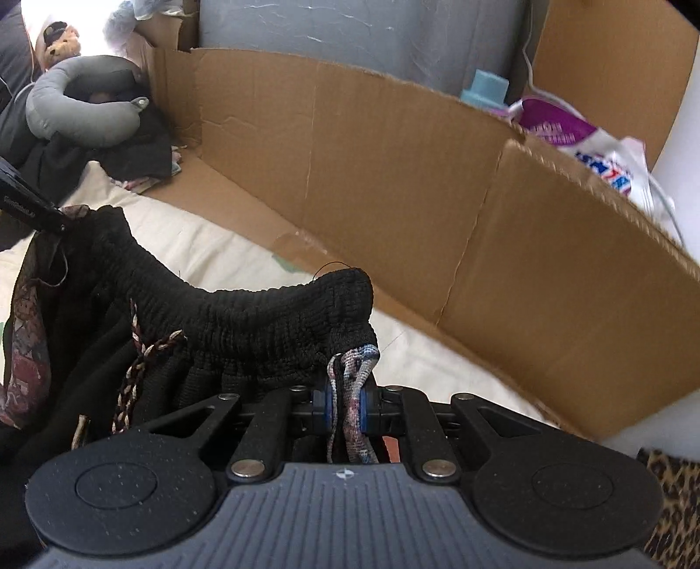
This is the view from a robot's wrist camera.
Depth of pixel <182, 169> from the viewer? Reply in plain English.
From where the picture was taken, pixel <182, 169> is about 48.6 centimeters away.
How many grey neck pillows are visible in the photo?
One
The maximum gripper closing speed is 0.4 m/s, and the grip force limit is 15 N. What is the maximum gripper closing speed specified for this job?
The maximum gripper closing speed is 0.4 m/s.
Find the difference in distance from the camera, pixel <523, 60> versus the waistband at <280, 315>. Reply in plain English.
Taking the waistband at <280, 315> as the reference, pixel <523, 60> is farther away by 20.3 centimeters.
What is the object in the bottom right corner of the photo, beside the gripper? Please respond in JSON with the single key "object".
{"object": "leopard-print item"}
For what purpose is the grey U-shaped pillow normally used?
Supporting the neck while resting or travelling
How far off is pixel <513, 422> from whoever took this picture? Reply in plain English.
Looking through the camera, pixel <513, 422> is about 7.3 centimeters away.
